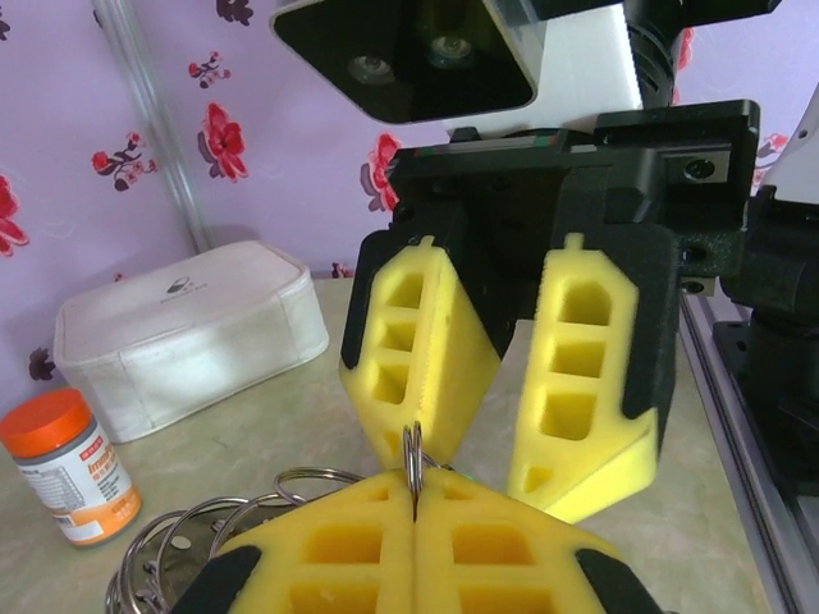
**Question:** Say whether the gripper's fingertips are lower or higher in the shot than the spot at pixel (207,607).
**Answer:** The gripper's fingertips are higher in the shot.

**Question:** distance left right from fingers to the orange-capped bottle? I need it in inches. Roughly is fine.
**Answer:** It comes to 9 in left.

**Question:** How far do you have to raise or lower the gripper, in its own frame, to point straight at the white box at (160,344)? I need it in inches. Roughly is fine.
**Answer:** The gripper should go 7 in down.

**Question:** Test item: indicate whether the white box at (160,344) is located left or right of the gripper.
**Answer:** From what I can see, left.

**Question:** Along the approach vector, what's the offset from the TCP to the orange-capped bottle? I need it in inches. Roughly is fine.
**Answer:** Estimated 7 in.

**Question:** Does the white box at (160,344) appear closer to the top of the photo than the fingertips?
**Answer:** Yes.

